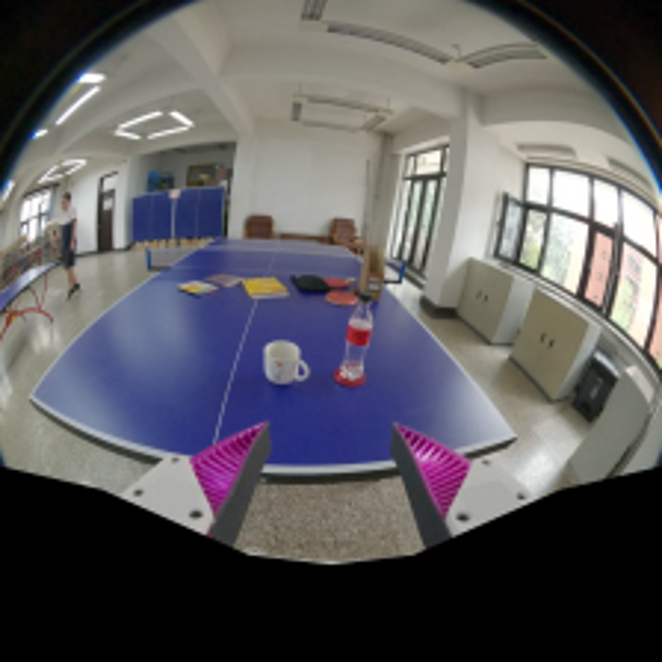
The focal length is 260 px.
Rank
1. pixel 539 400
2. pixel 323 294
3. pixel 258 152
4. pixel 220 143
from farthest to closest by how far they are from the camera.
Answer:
pixel 220 143 → pixel 258 152 → pixel 539 400 → pixel 323 294

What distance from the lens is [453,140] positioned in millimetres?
2659

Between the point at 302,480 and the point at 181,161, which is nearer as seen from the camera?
the point at 302,480

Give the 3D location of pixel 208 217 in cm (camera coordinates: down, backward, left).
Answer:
(-289.9, -563.7, 316.0)

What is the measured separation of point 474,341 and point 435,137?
378.7cm

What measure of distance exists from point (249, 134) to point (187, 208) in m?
2.494

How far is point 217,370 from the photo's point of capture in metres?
0.670

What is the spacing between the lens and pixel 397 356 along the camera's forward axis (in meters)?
0.866

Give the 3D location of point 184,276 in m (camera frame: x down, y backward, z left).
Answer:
(-0.335, -1.400, 0.914)

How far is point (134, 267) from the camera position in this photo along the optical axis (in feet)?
13.885

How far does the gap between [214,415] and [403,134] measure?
679.3cm

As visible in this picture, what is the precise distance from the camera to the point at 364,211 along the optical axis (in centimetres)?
650.4

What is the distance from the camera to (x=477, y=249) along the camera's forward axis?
124.77 inches

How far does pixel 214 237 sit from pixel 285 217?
1946 mm

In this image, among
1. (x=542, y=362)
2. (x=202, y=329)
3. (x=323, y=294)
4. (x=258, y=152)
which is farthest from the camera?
(x=258, y=152)

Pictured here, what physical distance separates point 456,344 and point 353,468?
2703mm

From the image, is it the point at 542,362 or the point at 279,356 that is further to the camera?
the point at 542,362

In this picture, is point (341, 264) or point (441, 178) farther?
point (441, 178)

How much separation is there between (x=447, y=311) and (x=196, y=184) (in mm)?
8853

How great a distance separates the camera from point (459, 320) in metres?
3.454

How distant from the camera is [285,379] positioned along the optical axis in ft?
2.116

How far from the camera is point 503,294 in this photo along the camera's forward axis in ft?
8.442

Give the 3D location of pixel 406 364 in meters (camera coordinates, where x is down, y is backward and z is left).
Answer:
(0.114, -0.824, -0.246)
